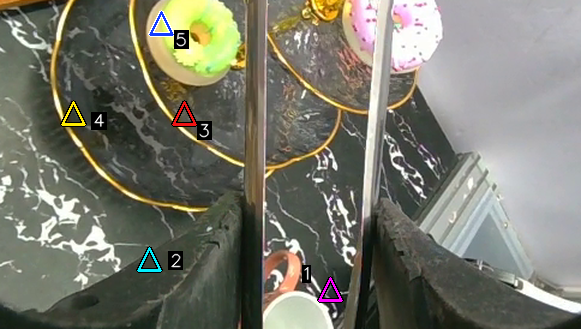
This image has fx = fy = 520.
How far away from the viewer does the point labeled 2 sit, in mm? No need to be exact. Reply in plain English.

Estimated at 98 millimetres.

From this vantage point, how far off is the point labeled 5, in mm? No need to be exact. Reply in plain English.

It's roughly 357 millimetres from the lens.

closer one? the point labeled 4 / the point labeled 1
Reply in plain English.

The closer one is the point labeled 4.

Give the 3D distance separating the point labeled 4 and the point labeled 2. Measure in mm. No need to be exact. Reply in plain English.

About 386 millimetres.

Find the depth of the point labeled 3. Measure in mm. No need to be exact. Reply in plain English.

Maybe 374 millimetres.

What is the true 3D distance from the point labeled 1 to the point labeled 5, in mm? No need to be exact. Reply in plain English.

Just about 357 millimetres.

